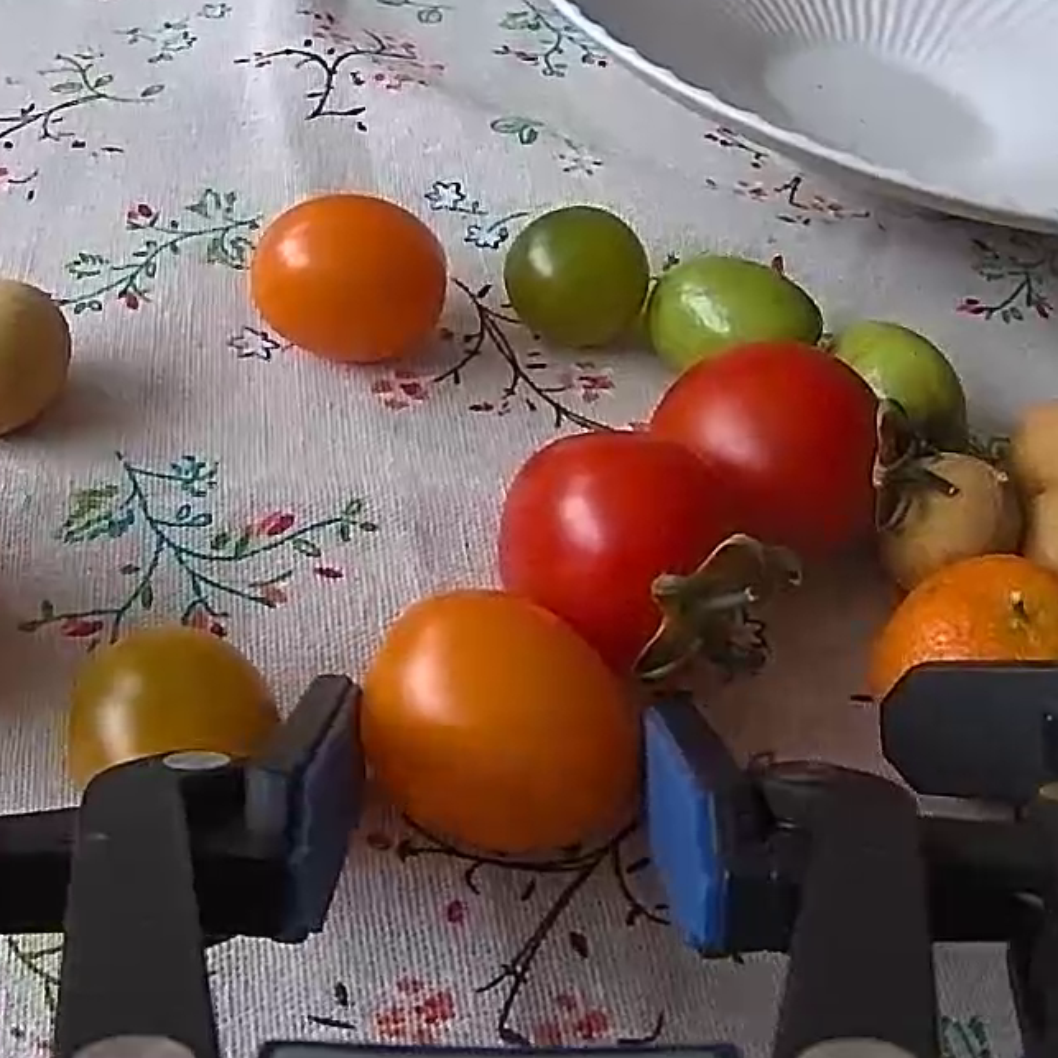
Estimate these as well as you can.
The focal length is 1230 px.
Which one is deeper in the image, the white ribbed plate at (914, 43) or the smooth orange tomato at (348, 273)?
Answer:
the white ribbed plate
how wide the smooth orange tomato at (348, 273) is, in cm? No need to be exact.
Answer:
approximately 3 cm
